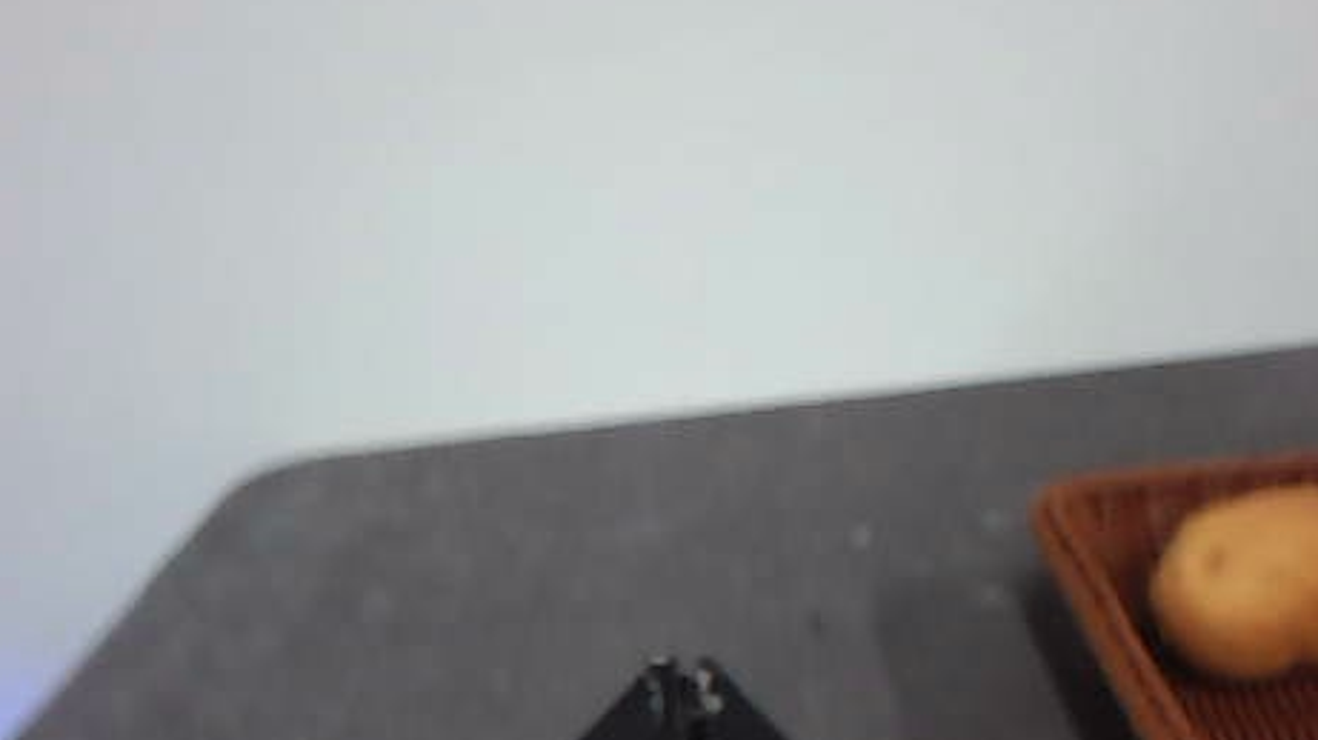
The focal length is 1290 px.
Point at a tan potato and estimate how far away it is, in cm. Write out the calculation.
Pixel: (1267, 584)
Edge pixels: (1258, 490), (1304, 664)
Size in pixels = √((1304 - 1258)² + (664 - 490)²) = 180 px
Actual size ≈ 6.3 cm
Distance = focal length · actual size / size in pixels = 1290 · 6.3 / 180 = 45.1 cm
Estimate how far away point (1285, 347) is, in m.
0.780
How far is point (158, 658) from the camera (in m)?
0.575
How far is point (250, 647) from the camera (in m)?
0.577
